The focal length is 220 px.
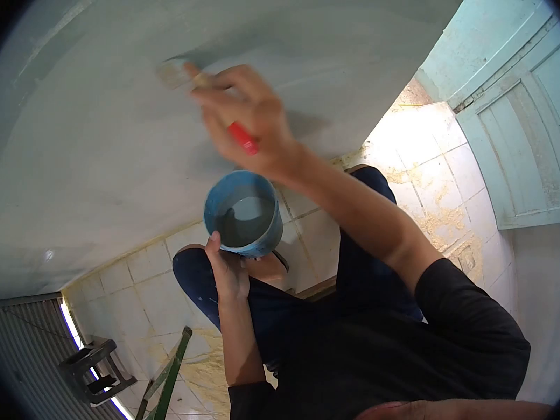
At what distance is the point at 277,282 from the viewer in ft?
2.566

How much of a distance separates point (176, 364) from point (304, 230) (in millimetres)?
791

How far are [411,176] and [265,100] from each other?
0.969 meters

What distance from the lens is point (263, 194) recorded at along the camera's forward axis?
46.7 cm

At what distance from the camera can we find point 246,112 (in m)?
0.177

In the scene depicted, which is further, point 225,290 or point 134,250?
point 134,250

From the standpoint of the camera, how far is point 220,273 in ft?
1.120

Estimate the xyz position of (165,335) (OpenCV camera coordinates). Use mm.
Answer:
(-608, 654, 869)

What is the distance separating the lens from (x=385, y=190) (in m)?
0.363

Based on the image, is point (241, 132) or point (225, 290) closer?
point (241, 132)

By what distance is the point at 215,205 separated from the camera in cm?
40.8

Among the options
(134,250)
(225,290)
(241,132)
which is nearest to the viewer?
(241,132)

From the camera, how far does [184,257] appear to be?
0.407m

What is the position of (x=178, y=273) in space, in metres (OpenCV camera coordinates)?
(-0.215, 0.133, 0.407)

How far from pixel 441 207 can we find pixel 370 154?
1.529 ft

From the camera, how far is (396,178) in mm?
904

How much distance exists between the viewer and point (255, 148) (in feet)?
0.640

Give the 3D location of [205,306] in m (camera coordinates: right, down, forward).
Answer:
(-0.156, 0.201, 0.398)

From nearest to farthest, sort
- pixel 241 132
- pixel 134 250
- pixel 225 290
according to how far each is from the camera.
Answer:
1. pixel 241 132
2. pixel 225 290
3. pixel 134 250

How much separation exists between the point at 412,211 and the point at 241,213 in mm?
820

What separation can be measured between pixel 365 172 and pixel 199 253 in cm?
35.1

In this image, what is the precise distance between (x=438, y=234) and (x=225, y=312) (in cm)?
101.4
